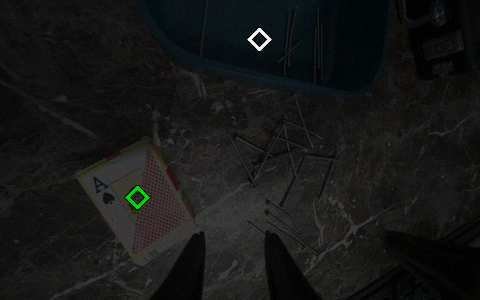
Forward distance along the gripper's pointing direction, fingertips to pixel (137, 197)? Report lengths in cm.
6.1 centimetres.

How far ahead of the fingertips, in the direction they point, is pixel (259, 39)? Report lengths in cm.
17.4 centimetres.

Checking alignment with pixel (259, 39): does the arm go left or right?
Right.

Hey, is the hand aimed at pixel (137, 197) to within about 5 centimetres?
No.

